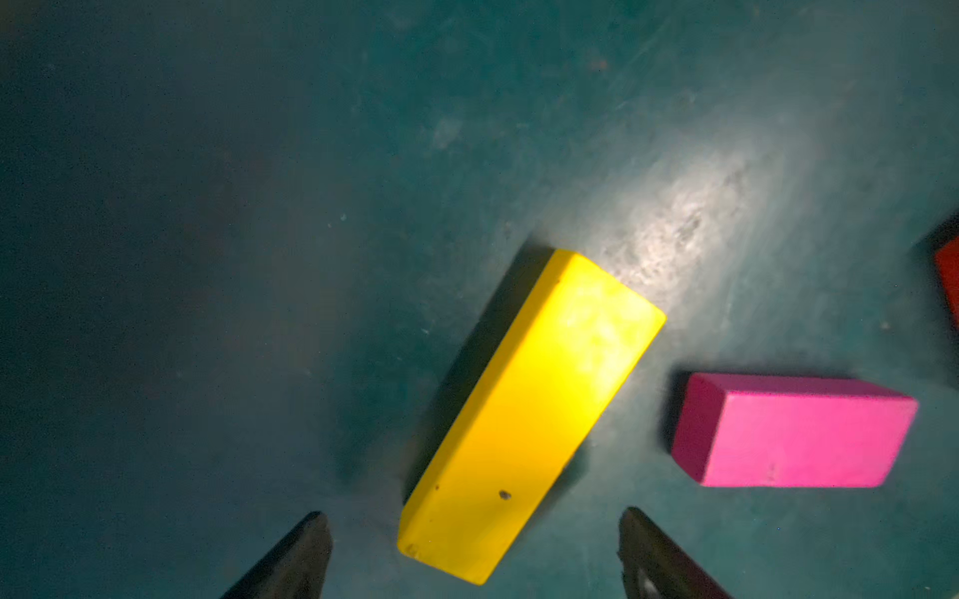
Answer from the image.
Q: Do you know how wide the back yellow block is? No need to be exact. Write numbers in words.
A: Three centimetres.
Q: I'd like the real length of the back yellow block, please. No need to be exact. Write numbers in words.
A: Nine centimetres.
